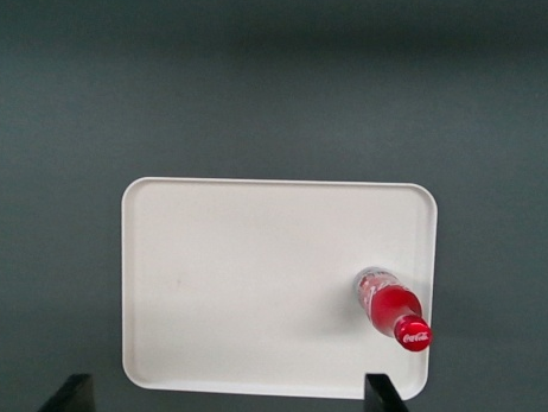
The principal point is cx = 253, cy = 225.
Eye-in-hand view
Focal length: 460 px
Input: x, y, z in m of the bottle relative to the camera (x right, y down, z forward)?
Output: (0.121, 0.072, 0.399)
